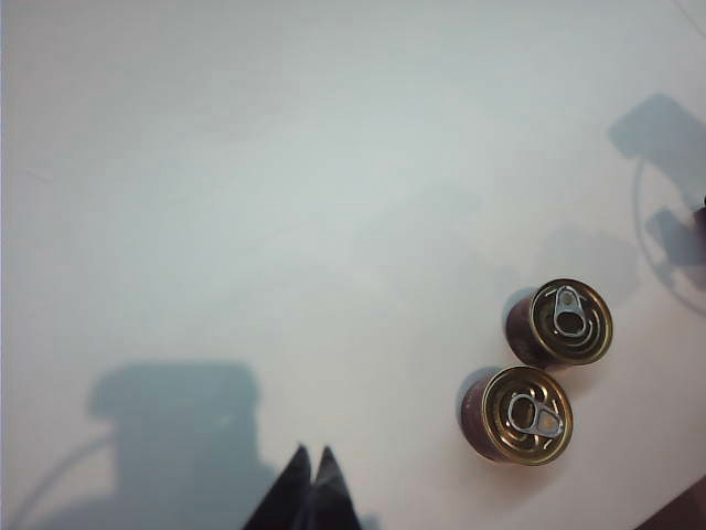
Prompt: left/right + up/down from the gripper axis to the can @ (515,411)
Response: 3.7 inches to the right, 5.1 inches down

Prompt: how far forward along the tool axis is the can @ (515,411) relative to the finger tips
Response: approximately 5.7 inches

